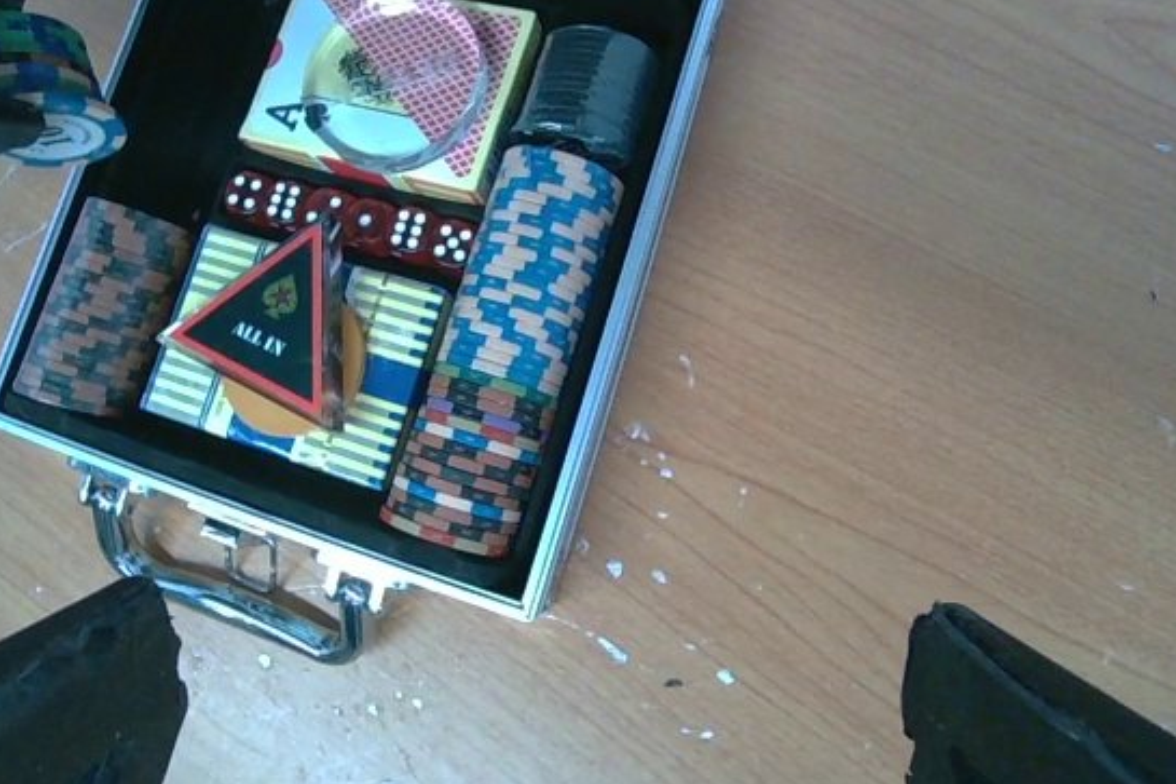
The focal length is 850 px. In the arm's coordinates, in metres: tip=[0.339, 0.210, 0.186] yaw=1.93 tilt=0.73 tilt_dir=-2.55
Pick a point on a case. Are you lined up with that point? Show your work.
Case: at (628, 288)
Spot straight below the gripper: (667, 564)
Offset right in the image ≈ -0.006 m
Offset up in the image ≈ 0.079 m
Image right, in the arm's axes = (cos(yaw), sin(yaw)) = (cos(1.93), sin(1.93)) = (-0.352, 0.936)
Image up, in the arm's axes = (-sin(yaw), cos(yaw)) = (-0.936, -0.352)
Move = offset right × image right + offset up × image up = -0.006 × (-0.352, 0.936) + 0.079 × (-0.936, -0.352) = (-0.072, -0.033) m
Goal = tip + move = (0.339, 0.210) + (-0.072, -0.033) = (0.267, 0.177) m
Distance to move = √((-0.072)² + (-0.033)²) = 0.079 m
Lined up (within 0.02 m)? 0.079 ≥ 0.02, so no
